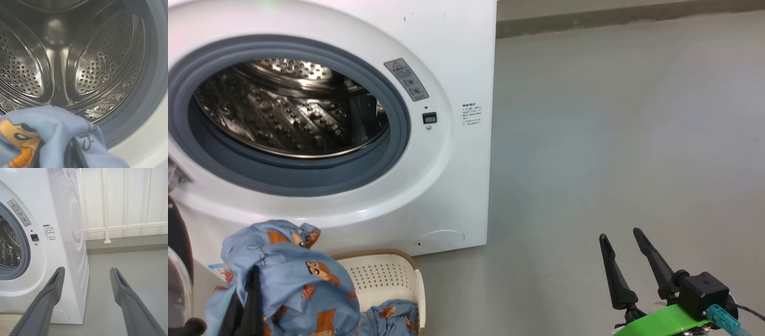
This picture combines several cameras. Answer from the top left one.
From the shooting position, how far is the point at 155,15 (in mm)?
300

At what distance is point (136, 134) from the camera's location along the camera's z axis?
379mm

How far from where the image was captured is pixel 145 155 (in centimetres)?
39.0

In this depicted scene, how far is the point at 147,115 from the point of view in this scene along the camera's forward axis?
0.36 meters

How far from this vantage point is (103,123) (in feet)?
1.32

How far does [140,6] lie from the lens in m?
0.31

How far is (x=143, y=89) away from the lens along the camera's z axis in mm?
362

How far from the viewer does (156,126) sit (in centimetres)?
37.6
